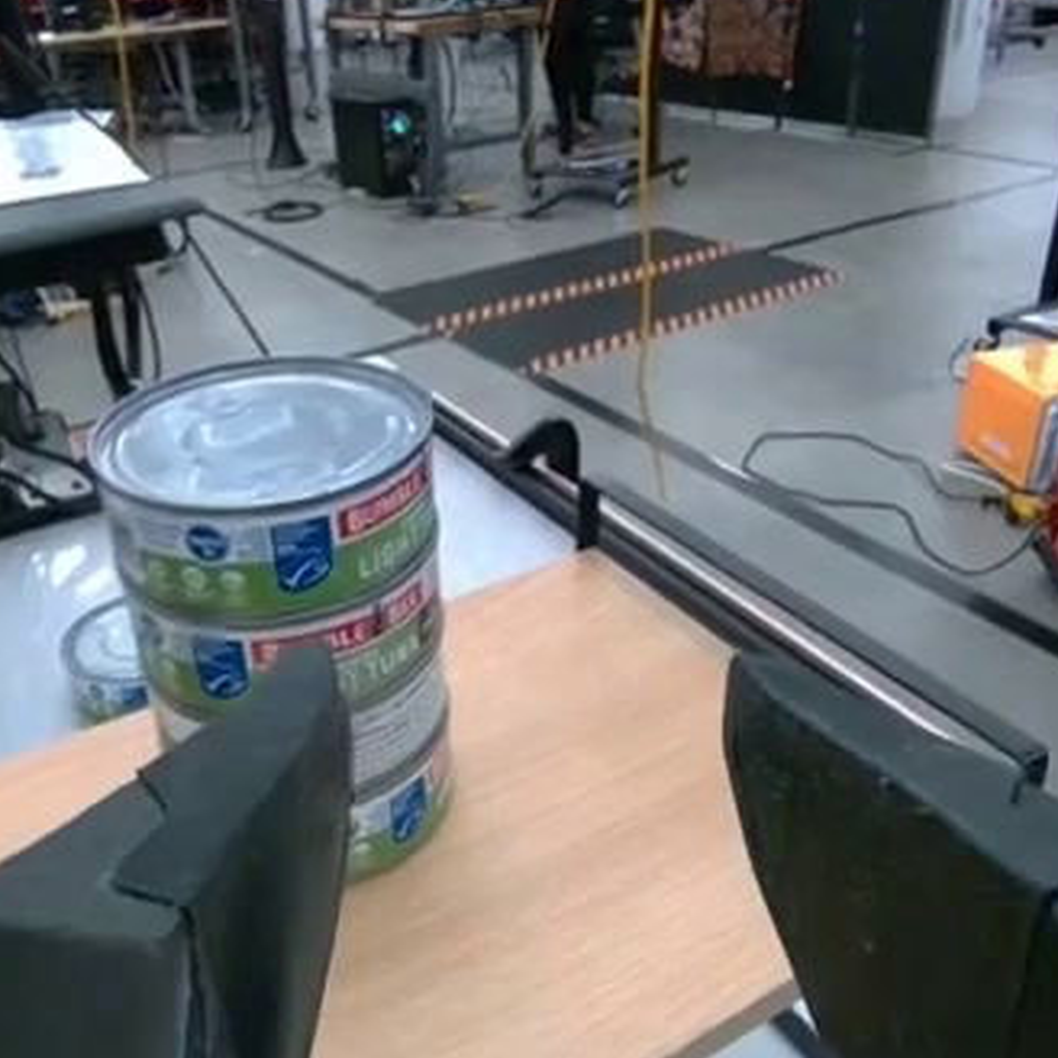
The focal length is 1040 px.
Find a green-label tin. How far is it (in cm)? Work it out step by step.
Position in the image: (214, 662)
Edges: (151, 676), (439, 621)
Apparent span = √((439 − 151)² + (676 − 621)²) = 293 px
True span ≈ 7.5 cm
Distance from the camera = focal length × true span ÷ apparent span = 1040 × 7.5 ÷ 293 = 26.6 cm
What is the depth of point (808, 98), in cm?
603.8
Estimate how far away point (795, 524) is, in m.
2.42
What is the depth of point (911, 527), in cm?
237.2
